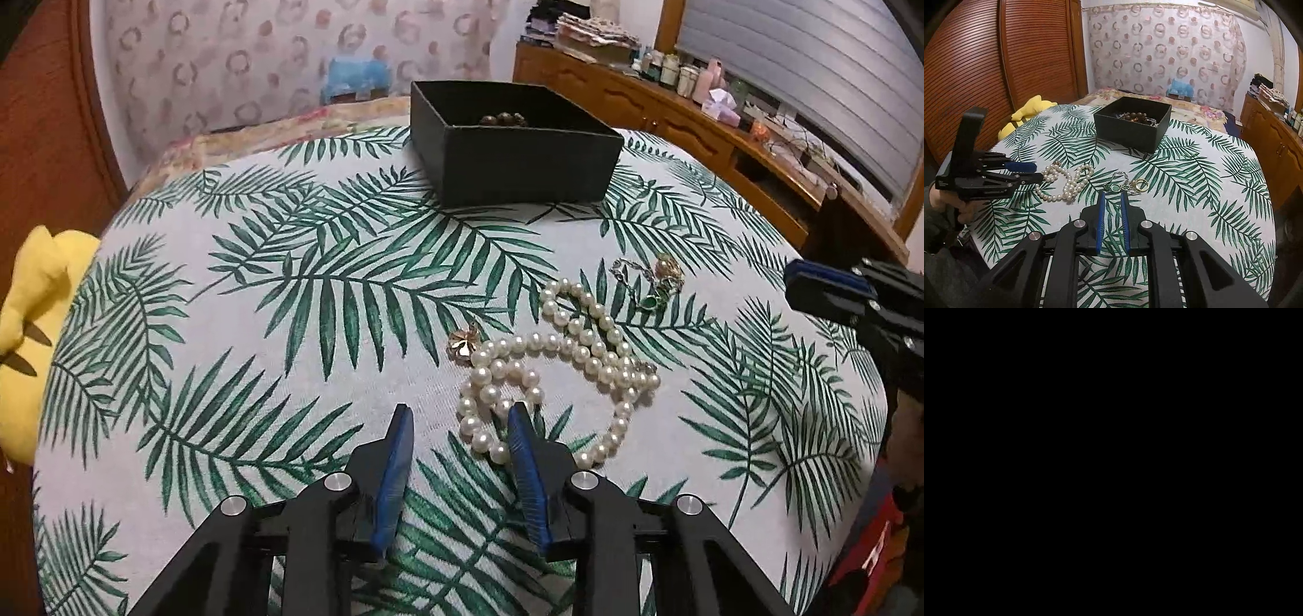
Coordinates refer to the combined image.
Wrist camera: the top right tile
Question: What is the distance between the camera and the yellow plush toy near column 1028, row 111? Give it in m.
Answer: The camera is 0.67 meters from the yellow plush toy near column 1028, row 111.

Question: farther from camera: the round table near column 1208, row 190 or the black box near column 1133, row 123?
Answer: That would be the black box.

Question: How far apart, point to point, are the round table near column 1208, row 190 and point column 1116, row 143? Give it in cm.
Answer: Around 19 centimeters.

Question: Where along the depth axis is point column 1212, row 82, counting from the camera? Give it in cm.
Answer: Looks like 141 centimeters.

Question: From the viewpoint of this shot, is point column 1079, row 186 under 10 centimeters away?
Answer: nope

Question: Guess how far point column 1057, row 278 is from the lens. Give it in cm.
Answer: Somewhere near 4 centimeters.

